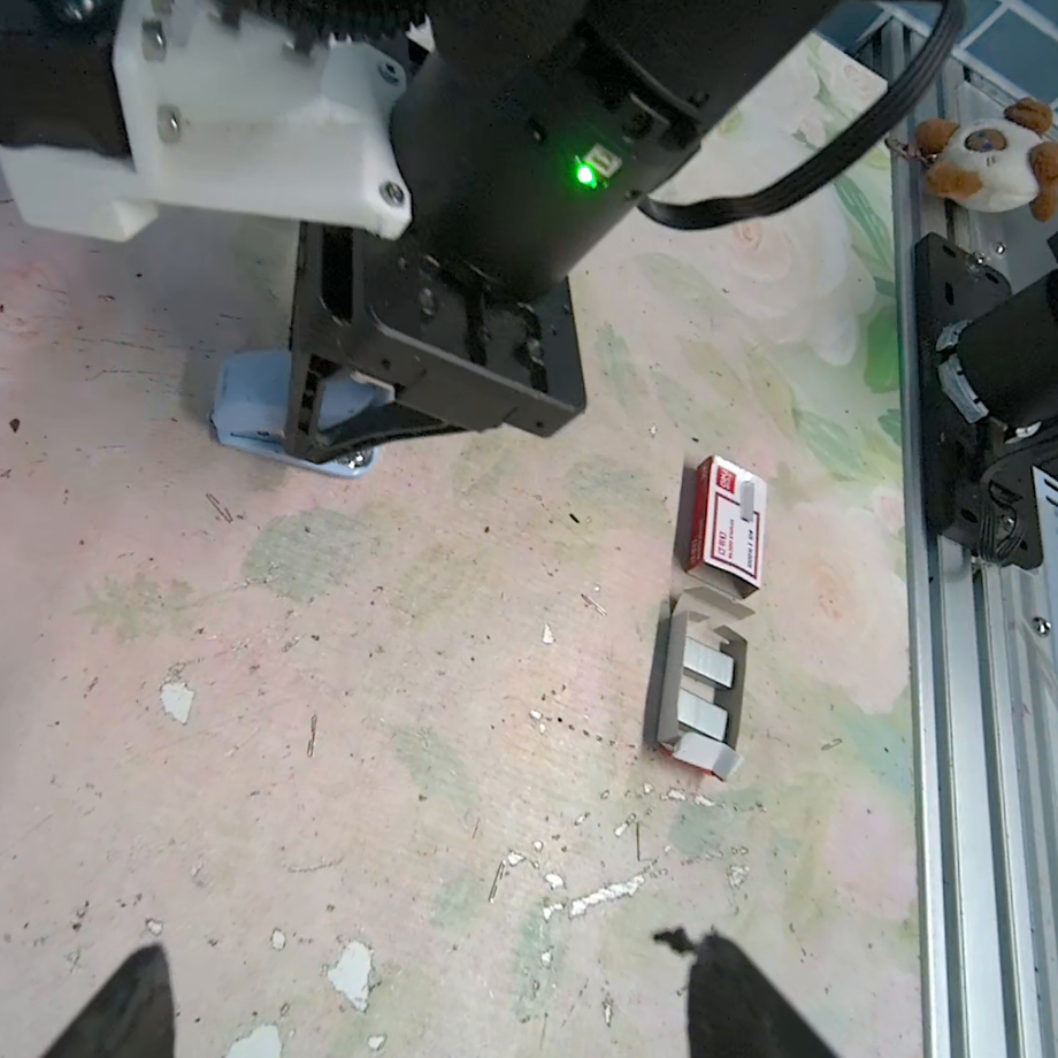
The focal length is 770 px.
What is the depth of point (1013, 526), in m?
0.40
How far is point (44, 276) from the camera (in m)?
0.28
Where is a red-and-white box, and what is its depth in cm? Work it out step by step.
Position in the image: (728, 490)
Edge pixels: (723, 575), (734, 463)
Size in the image = √((734 - 723)² + (575 - 463)²) = 113 px
True size ≈ 5.0 cm
Depth = focal length × true size / size in the image = 770 × 5.0 / 113 = 34.1 cm
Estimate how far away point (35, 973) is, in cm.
20.9
